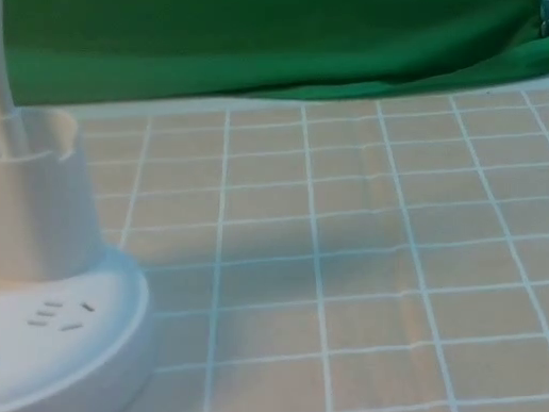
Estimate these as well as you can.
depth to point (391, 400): 37 cm
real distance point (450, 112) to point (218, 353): 26 cm
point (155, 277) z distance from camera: 46 cm
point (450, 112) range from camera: 59 cm
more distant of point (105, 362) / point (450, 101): Point (450, 101)
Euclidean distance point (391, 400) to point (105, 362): 11 cm
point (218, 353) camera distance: 41 cm
